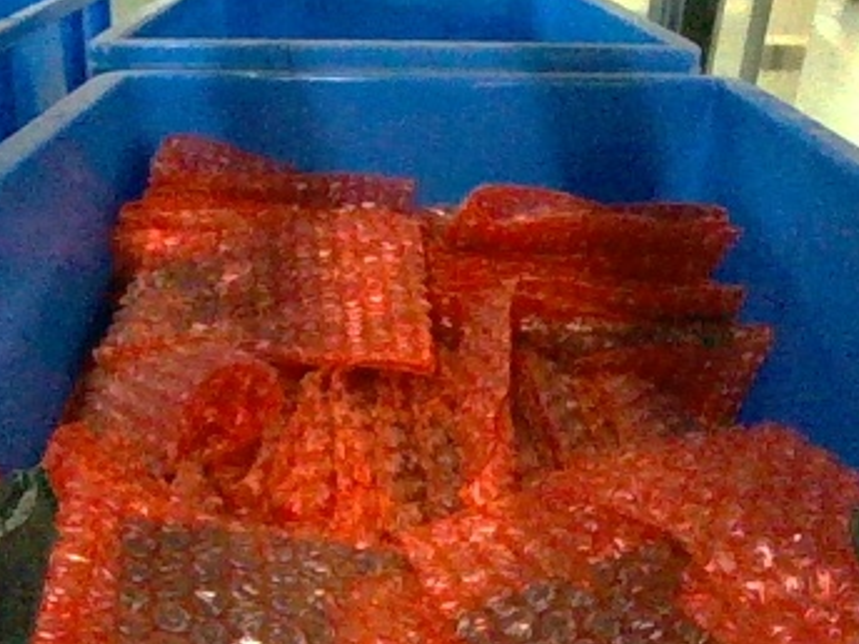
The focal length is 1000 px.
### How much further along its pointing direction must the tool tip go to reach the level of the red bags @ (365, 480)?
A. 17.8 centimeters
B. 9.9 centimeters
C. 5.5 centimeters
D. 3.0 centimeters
A. 17.8 centimeters

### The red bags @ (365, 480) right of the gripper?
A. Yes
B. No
B. No

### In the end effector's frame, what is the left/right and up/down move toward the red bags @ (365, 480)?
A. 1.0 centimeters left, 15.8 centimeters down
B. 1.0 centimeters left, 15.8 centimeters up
A. 1.0 centimeters left, 15.8 centimeters down

